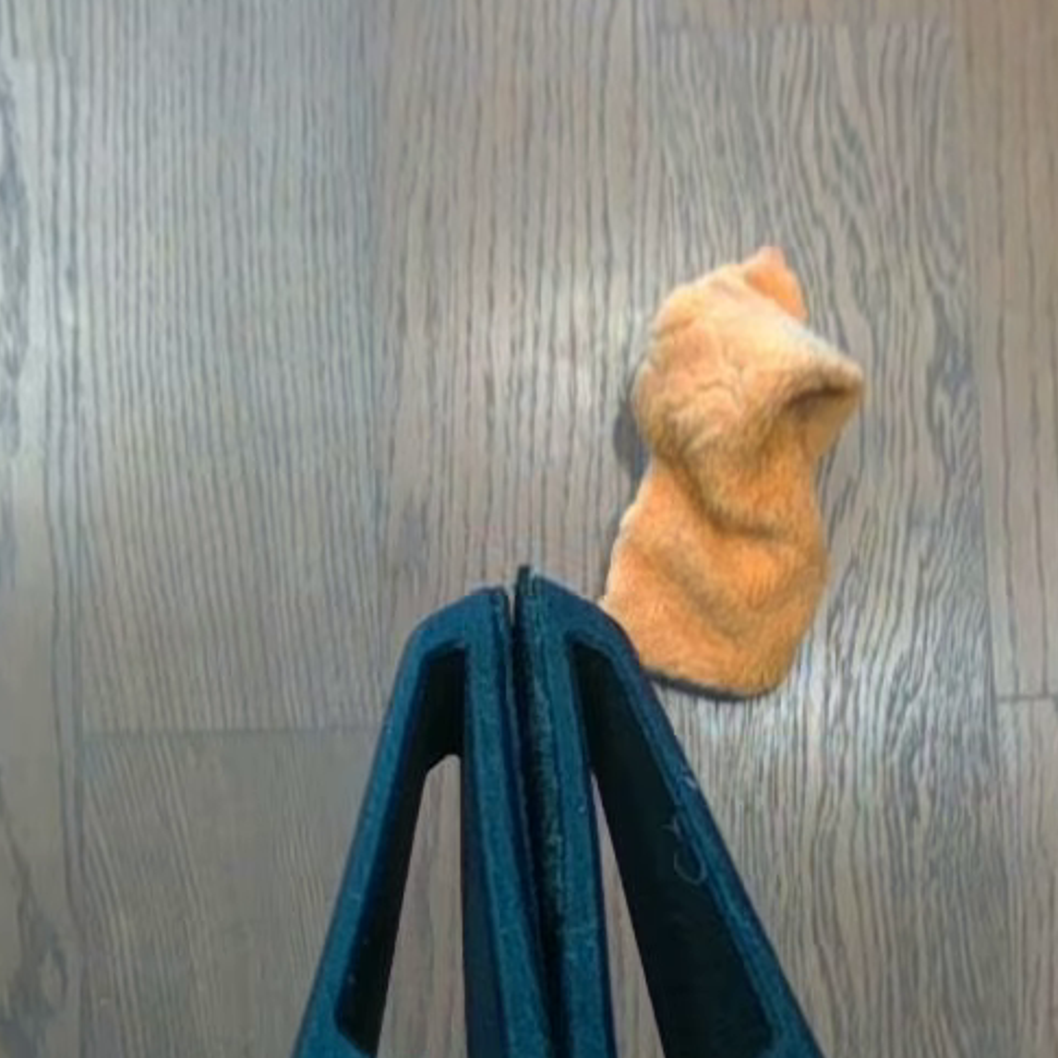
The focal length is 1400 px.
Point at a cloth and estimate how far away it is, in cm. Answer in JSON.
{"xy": [749, 385], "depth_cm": 52.1}
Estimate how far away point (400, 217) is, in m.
0.597
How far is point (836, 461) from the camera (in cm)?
58.7
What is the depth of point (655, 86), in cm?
59.9
